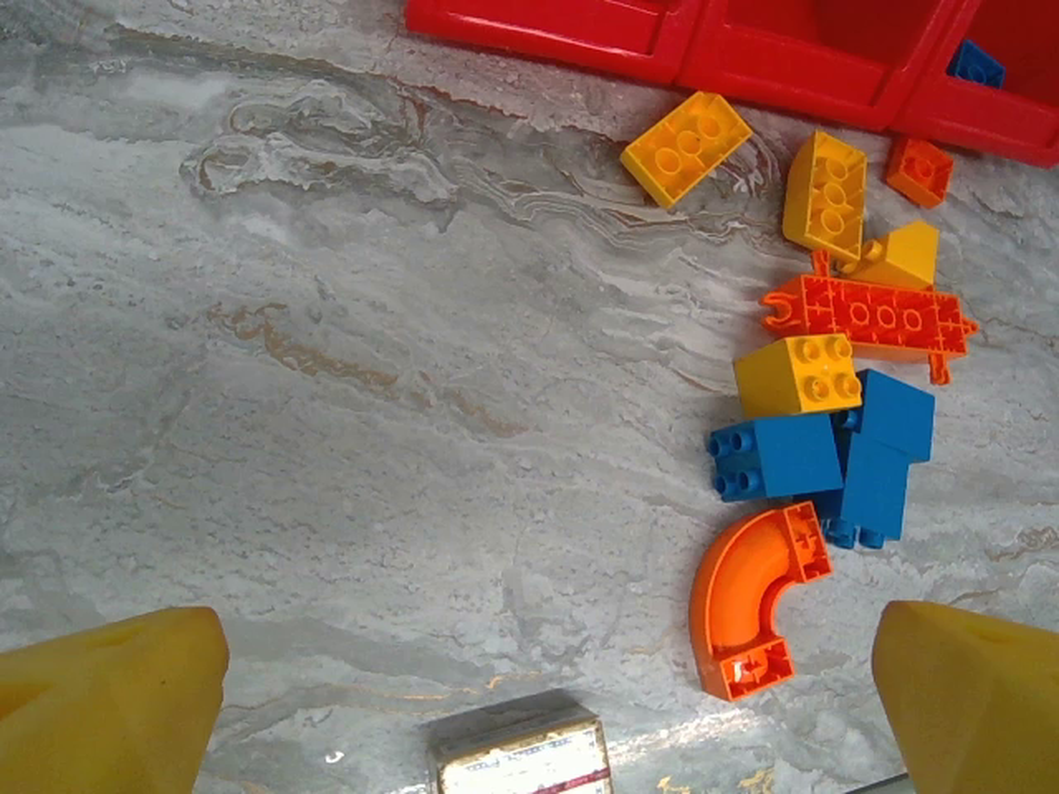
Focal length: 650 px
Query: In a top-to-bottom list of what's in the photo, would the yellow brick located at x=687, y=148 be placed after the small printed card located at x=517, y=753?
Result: no
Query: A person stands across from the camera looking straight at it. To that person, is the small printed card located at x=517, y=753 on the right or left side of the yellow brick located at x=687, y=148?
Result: right
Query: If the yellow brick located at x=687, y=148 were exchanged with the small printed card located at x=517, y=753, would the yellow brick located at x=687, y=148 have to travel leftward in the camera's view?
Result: yes
